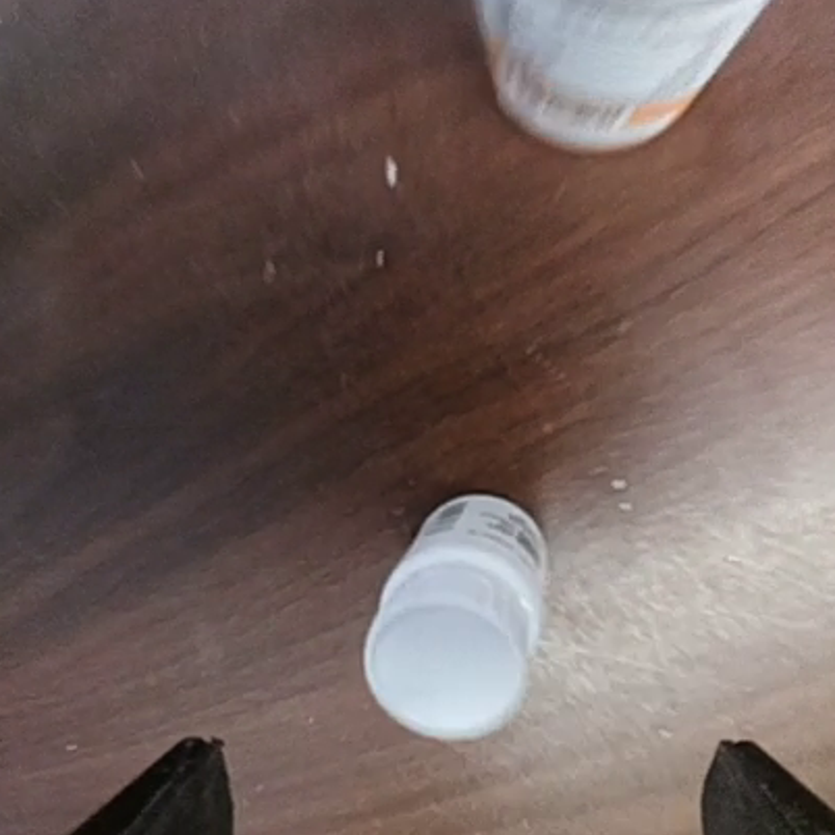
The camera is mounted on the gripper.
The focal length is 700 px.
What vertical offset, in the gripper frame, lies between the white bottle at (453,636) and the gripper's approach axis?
Up: 0.4 centimetres
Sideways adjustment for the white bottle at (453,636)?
Left: 0.3 centimetres
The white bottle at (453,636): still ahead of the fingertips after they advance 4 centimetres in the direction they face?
No
